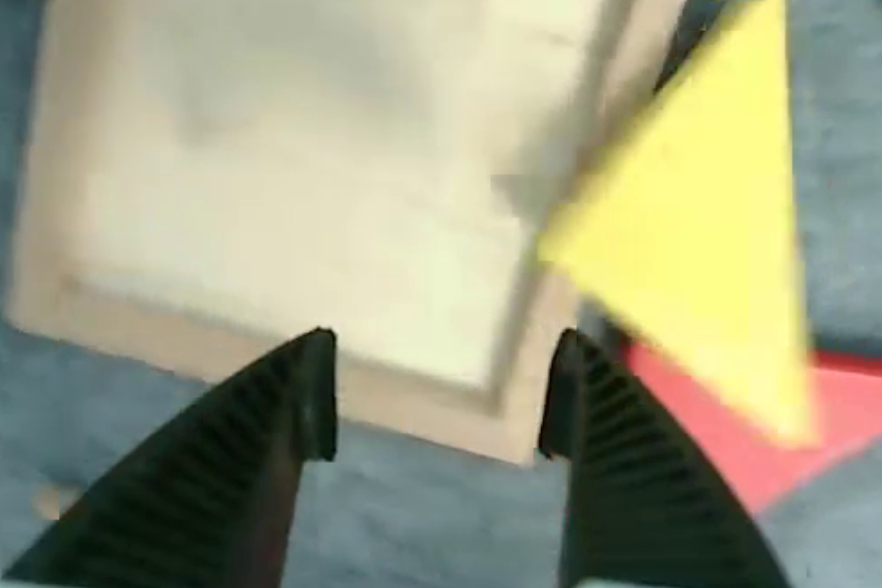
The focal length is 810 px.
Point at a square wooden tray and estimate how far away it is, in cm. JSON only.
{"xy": [342, 115], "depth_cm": 17.2}
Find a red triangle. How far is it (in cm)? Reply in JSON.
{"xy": [861, 409], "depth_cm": 16.9}
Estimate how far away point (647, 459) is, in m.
0.10
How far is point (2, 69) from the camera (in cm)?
17.7
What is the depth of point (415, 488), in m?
0.19
